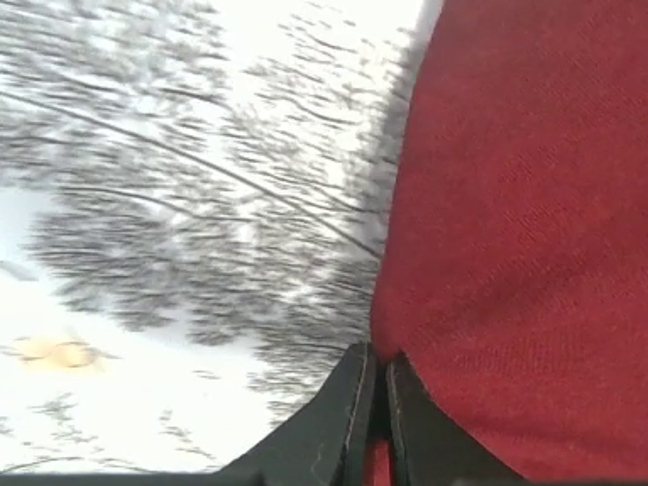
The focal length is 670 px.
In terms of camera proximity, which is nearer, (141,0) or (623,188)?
(141,0)

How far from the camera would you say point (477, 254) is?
14.2 centimetres

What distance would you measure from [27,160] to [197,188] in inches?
1.17

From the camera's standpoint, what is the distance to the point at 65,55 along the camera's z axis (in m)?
0.116

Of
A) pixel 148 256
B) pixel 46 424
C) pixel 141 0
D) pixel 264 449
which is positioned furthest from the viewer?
pixel 46 424

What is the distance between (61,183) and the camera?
0.417ft

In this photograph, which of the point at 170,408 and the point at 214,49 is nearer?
the point at 214,49

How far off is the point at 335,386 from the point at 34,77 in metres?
0.073

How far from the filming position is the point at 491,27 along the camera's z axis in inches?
4.65

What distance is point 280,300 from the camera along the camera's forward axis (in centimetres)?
14.4

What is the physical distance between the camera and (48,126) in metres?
0.122

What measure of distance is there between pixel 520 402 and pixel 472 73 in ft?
0.283

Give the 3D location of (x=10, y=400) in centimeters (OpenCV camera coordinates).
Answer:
(-7.0, 3.5, 15.2)

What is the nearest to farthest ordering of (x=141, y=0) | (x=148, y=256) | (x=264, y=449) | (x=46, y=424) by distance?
(x=264, y=449), (x=141, y=0), (x=148, y=256), (x=46, y=424)

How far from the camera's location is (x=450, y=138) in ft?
0.422

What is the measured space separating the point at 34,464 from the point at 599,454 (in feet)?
0.484

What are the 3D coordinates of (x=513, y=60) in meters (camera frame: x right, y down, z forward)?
(0.035, -0.034, 0.122)

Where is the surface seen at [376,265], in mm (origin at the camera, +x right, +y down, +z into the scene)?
(11, 5, 141)

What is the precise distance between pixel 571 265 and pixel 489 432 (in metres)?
0.052

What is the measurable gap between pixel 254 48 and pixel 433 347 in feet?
0.257

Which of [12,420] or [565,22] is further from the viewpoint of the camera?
[12,420]

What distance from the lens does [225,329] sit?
0.480ft

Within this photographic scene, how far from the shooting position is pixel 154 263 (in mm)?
137
